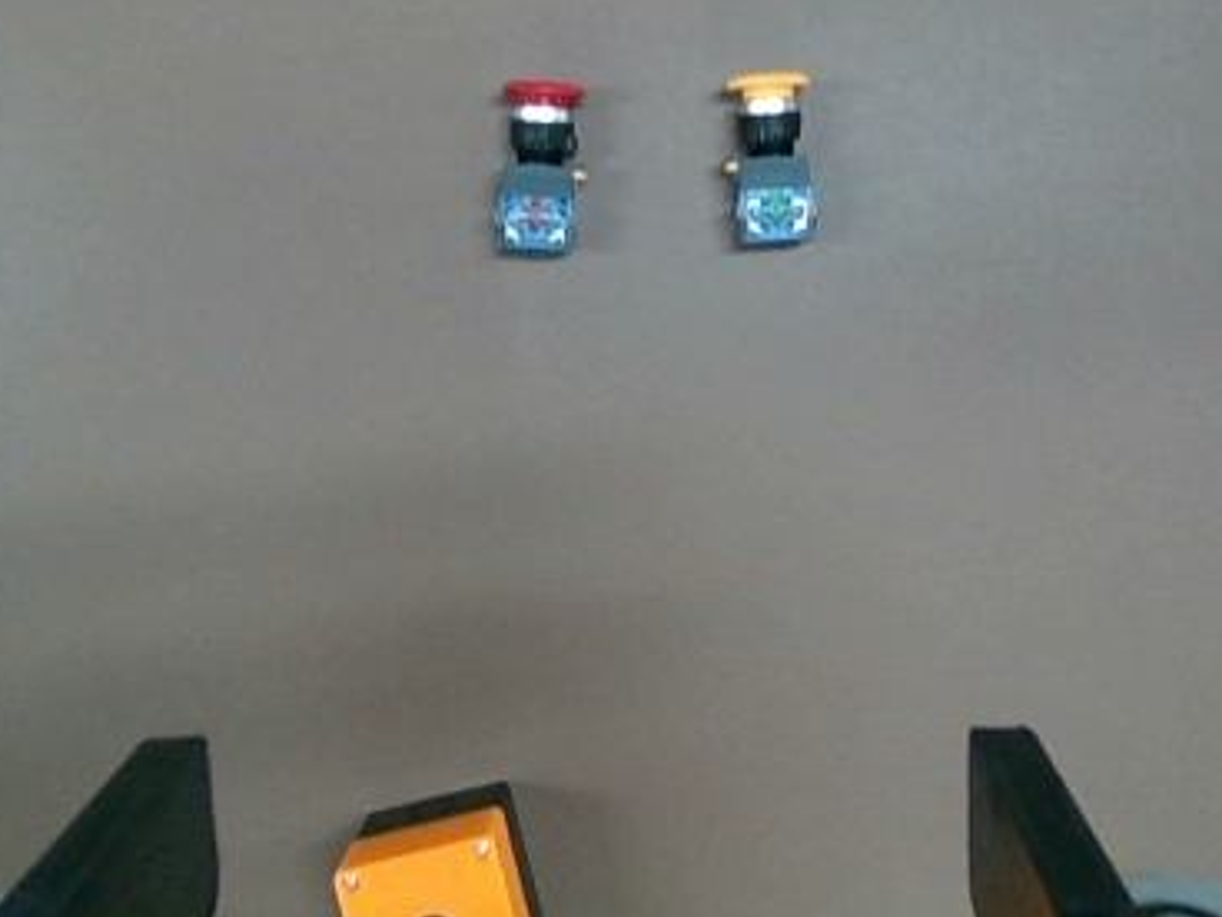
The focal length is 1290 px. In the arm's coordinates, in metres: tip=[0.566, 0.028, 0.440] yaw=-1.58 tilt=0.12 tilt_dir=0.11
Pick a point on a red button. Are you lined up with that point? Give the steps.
Red button: pixel (539, 171)
Going straight down, the gripper lands at: (658, 414)
Error right in the image ~ -0.051 m
Error up in the image ~ 0.113 m
Image right, in the arm's axes = (cos(yaw), sin(yaw)) = (cos(-1.58), sin(-1.58)) = (-0.009, -1.000)
Image up, in the arm's axes = (-sin(yaw), cos(yaw)) = (1.000, -0.009)
Move = error right * image right + error up * image up = -0.051 * (-0.009, -1.000) + 0.113 * (1.000, -0.009) = (0.113, 0.050) m
Goal = tip + move = (0.566, 0.028) + (0.113, 0.050) = (0.679, 0.078) m
Distance to move = sqrt(0.113**2 + 0.050**2) = 0.124 m
Lined up (within 0.02 m)? 0.124 >= 0.02, so no
